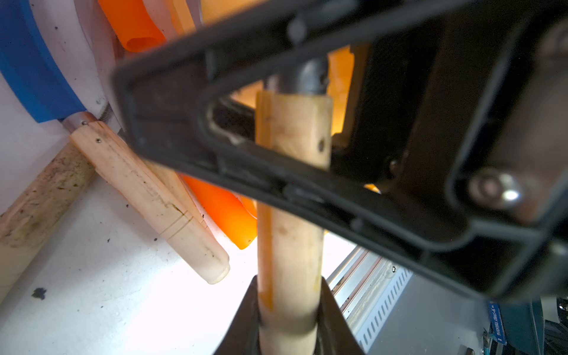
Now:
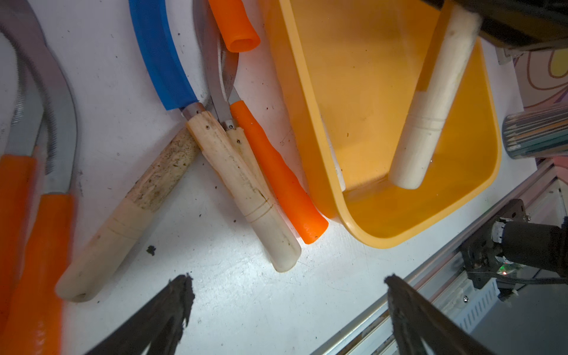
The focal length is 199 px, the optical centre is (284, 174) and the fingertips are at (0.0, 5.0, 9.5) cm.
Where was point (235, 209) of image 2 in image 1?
[150, 228]
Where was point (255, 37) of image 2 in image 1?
[159, 35]
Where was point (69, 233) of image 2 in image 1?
out of view
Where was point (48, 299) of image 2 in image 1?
out of view
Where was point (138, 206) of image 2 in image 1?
[5, 245]
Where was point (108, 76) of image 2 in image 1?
out of view
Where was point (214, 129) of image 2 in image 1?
[108, 142]
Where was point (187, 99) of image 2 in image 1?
[69, 109]
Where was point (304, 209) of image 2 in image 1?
[234, 215]
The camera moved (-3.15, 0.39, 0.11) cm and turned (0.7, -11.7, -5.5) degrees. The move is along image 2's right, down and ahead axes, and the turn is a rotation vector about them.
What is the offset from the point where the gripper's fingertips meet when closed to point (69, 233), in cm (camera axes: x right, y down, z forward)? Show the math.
Same point in image 1: out of view, so can't triangulate
Estimated depth ~ 13.9 cm
Right of the camera ~ -15.1 cm
Down from the camera ~ 3.9 cm
From the fingertips = (right, down, depth) - fingertips = (-15.1, 3.9, 13.9) - (0.0, 5.0, 9.5) = (-15.1, -1.1, 4.4) cm
Between the fingers? no
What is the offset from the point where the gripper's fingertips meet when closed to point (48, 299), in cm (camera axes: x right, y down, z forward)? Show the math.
Same point in image 1: out of view, so can't triangulate
Estimated depth ~ 12.9 cm
Right of the camera ~ -15.4 cm
Down from the camera ~ 7.6 cm
From the fingertips = (right, down, depth) - fingertips = (-15.4, 7.6, 12.9) - (0.0, 5.0, 9.5) = (-15.4, 2.6, 3.4) cm
Between the fingers? no
